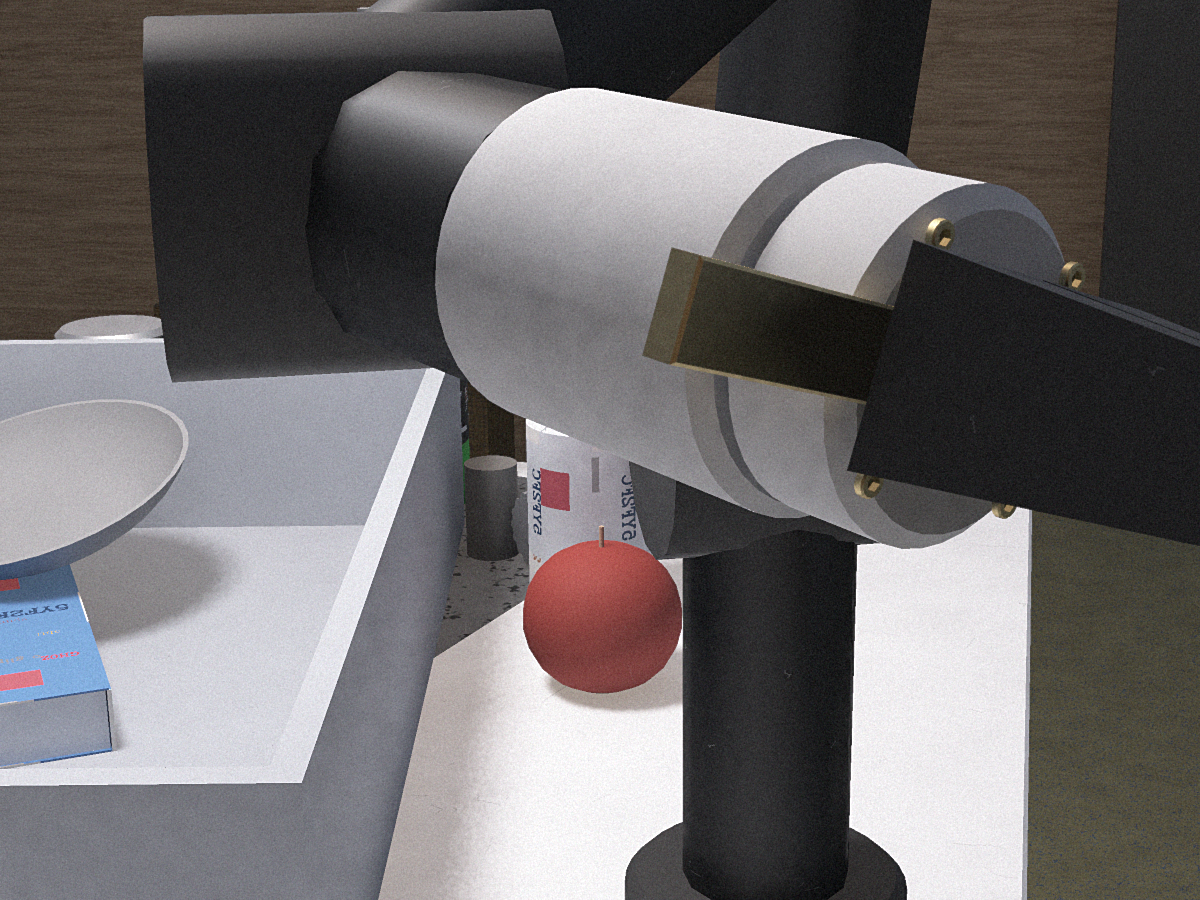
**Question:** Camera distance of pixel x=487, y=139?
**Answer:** Close to 319 mm.

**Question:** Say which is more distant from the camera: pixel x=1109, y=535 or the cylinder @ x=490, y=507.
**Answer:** Pixel x=1109, y=535 sits farther back.

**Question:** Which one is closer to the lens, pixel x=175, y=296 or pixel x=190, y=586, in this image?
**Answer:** Pixel x=175, y=296, by the look of it.

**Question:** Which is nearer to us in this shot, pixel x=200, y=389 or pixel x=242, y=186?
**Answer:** Pixel x=242, y=186 is closer.

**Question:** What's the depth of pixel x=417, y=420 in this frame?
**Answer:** Close to 919 mm.

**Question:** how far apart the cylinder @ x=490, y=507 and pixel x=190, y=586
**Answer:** Close to 176 mm.

